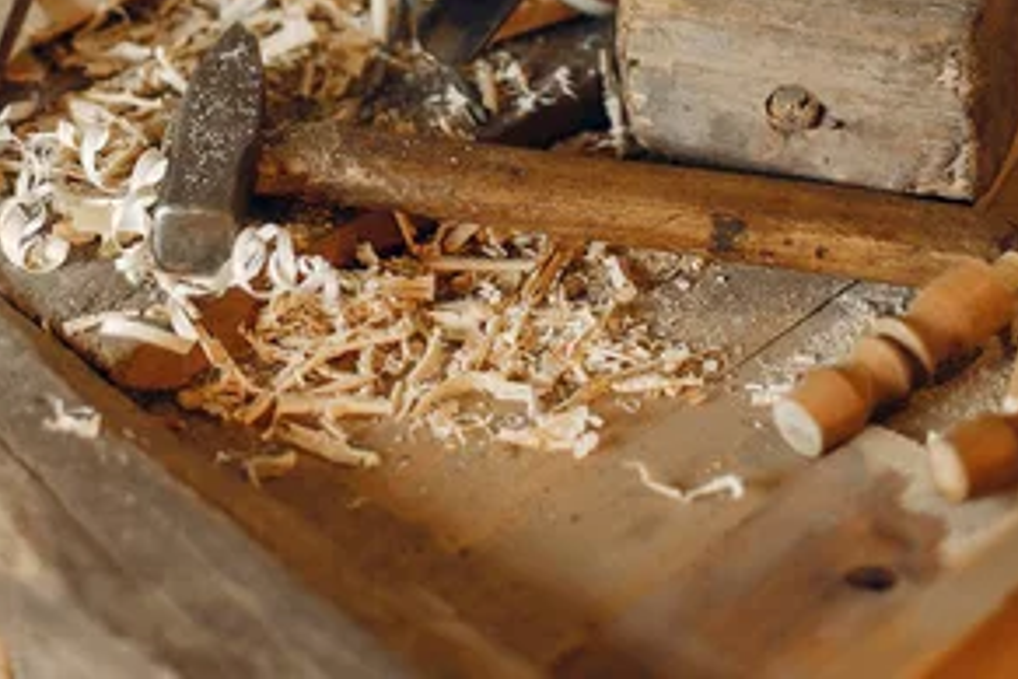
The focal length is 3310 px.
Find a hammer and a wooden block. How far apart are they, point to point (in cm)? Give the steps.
Hammer: at (529, 194), depth ≈ 112.5 cm
Wooden block: at (830, 50), depth ≈ 112.5 cm
Gap across the image ≈ 11.3 cm
Depth gap = 112.5 - 112.5 = 0.0 cm
Straight-line distance = √(gap across the image² + depth gap²) = √(11.3² + 0.0²) = 11.3 cm
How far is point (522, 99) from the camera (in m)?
1.21
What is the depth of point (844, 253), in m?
1.12
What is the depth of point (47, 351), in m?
1.10
